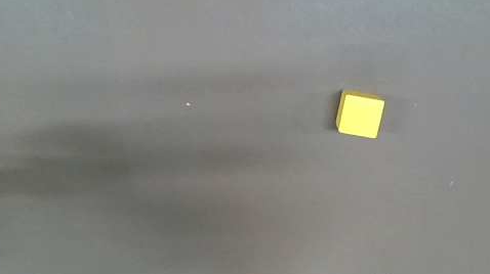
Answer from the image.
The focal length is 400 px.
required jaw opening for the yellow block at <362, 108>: 53 millimetres.
